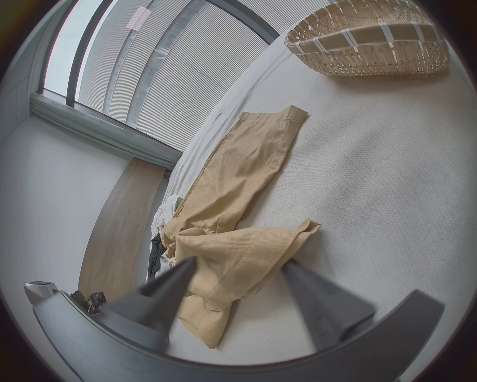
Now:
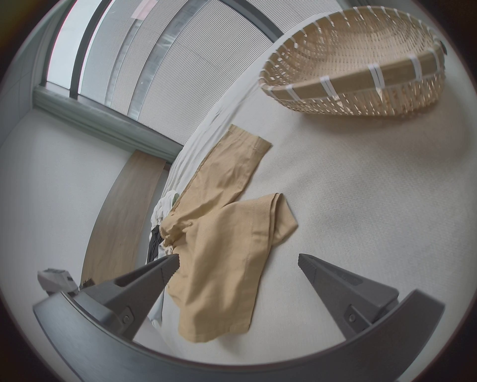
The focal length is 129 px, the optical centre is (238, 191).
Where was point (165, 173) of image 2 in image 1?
[164, 182]
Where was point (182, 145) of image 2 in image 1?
[181, 152]
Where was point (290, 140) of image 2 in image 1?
[332, 105]
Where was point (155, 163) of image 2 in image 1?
[154, 171]
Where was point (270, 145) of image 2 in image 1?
[307, 115]
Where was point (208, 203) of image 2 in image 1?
[228, 195]
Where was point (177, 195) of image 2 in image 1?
[179, 198]
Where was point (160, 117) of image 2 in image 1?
[158, 123]
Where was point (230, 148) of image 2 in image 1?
[248, 132]
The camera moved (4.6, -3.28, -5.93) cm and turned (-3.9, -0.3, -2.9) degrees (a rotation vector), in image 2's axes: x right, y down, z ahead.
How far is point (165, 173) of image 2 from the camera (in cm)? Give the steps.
In image 1: (164, 182)
Lens distortion: too large to triangulate
Estimated depth ≈ 138.2 cm
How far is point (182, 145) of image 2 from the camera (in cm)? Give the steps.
In image 1: (181, 152)
Lens distortion: too large to triangulate
Estimated depth ≈ 132.2 cm
